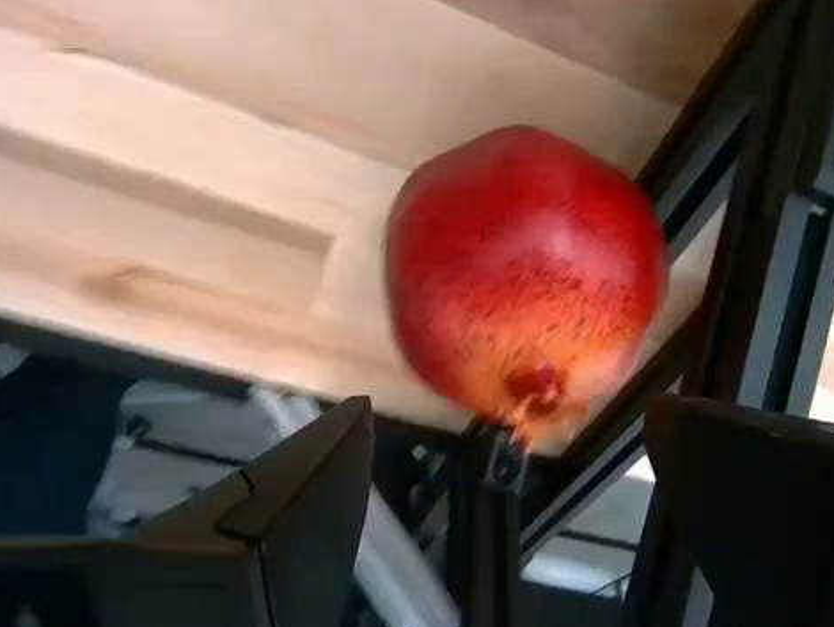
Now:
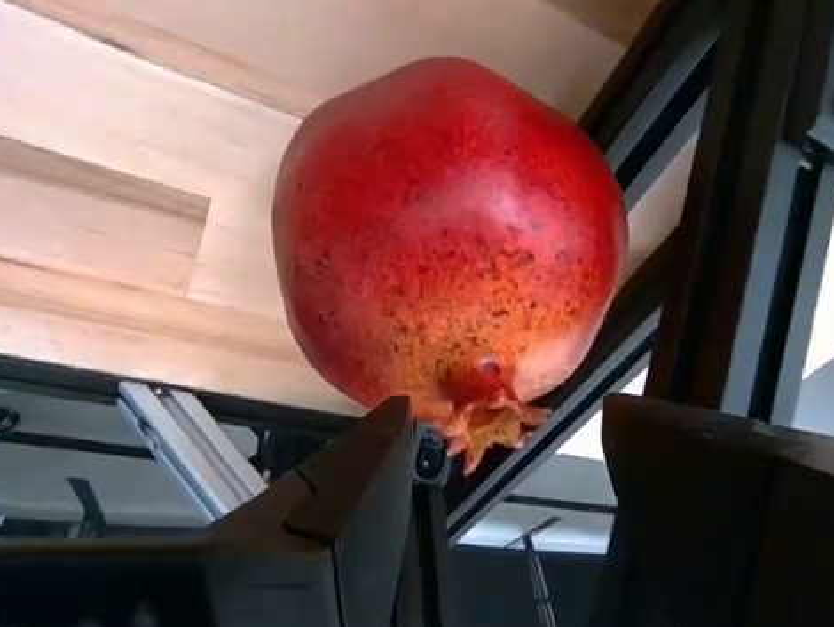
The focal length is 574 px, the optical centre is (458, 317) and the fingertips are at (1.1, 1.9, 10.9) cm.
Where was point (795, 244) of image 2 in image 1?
[808, 276]
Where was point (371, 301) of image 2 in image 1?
[454, 314]
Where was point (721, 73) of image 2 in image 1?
[751, 137]
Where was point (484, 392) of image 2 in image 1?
[540, 390]
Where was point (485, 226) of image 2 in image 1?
[543, 258]
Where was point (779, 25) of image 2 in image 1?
[796, 98]
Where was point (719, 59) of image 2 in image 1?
[750, 132]
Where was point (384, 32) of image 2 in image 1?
[480, 104]
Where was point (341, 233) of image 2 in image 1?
[434, 261]
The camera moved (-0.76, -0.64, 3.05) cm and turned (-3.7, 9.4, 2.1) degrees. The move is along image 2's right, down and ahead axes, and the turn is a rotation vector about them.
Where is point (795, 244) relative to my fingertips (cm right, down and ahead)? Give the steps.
Match in image 1: (808, 276)
Lens distortion: small
With the camera's turn undone = (808, 276) rotated by (3.7, -9.4, -2.1) degrees = (689, 233)
Disparity in x = 689 - 795 = -106 px
Pixels from centre = 689 - 458 = 231 px
Depth = (focal length * move right - pixels from centre * move ahead) / disparity = (574 * (-0.76) - 231 * 3.05) / (-106) = (-436.24 - 704.55) / (-106) = -1140.79 / (-106) = 10.8 cm
Right of the camera = (x - centre x) * depth / focal length = (795 - 458) * 10.8 / 574 = 6.3 cm
Down from the camera = (y - centre y) * depth / focal length = (244 - 317) * 10.8 / 574 = -1.4 cm
From the fingertips = (right, down, depth) - fingertips = (6.3, -1.4, 10.8) - (1.1, 1.9, 10.9) = (5.2, -3.3, -0.1) cm
Would closing now pinch that exact spot? no
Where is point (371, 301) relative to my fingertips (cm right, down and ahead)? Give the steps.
Match in image 1: (454, 314)
Lens distortion: small
With the camera's turn undone = (454, 314) rotated by (3.7, -9.4, -2.1) degrees = (358, 278)
Disparity in y = 278 - 301 = -23 px
Pixels from centre = 278 - 317 = -39 px
Depth = (focal length * move down - pixels from centre * move ahead) / disparity = (574 * (-0.64) - (-39) * 3.05) / (-23) = (-367.36 - (-118.95)) / (-23) = -248.41 / (-23) = 10.8 cm
Right of the camera = (x - centre x) * depth / focal length = (371 - 458) * 10.8 / 574 = -1.6 cm
Down from the camera = (y - centre y) * depth / focal length = (301 - 317) * 10.8 / 574 = -0.3 cm
From the fingertips = (right, down, depth) - fingertips = (-1.6, -0.3, 10.8) - (1.1, 1.9, 10.9) = (-2.7, -2.2, -0.1) cm
Would closing now pinch that exact spot? no
